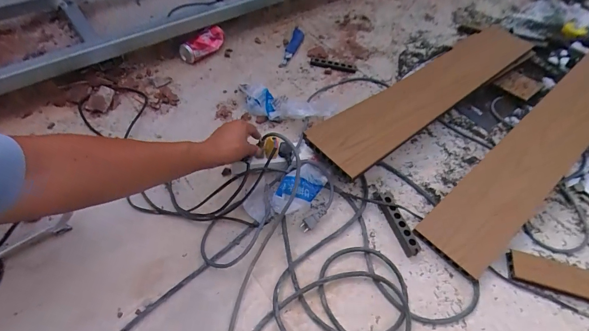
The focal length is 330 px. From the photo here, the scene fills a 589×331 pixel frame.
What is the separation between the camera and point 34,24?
95.0cm

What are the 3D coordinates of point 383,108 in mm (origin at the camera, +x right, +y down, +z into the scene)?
(205, -132, 767)

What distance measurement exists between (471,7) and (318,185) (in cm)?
105.2

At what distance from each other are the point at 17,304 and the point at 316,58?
88.6cm

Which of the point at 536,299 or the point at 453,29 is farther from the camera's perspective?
the point at 453,29

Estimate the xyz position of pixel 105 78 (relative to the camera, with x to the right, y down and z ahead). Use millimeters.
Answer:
(-494, -229, 865)

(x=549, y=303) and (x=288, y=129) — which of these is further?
(x=288, y=129)

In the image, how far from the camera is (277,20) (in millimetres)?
1102

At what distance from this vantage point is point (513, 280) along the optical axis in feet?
2.073

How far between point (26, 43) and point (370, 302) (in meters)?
1.091

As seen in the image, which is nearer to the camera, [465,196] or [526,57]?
[465,196]

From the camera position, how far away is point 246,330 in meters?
0.561

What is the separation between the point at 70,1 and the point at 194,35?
0.359m

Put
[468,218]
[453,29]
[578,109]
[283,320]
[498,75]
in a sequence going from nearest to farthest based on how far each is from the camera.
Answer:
1. [283,320]
2. [468,218]
3. [578,109]
4. [498,75]
5. [453,29]

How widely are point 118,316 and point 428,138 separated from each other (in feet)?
2.540

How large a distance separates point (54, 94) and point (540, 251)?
3.778ft

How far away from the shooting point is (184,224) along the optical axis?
2.166 feet

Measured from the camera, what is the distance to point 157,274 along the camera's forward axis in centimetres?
60.3

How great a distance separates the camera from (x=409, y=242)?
2.105 feet

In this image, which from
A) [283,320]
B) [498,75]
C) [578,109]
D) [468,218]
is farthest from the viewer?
[498,75]

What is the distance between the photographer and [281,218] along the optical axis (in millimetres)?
623

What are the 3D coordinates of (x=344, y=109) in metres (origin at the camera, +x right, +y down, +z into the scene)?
(0.127, -0.142, 0.835)

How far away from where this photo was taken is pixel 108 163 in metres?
0.428
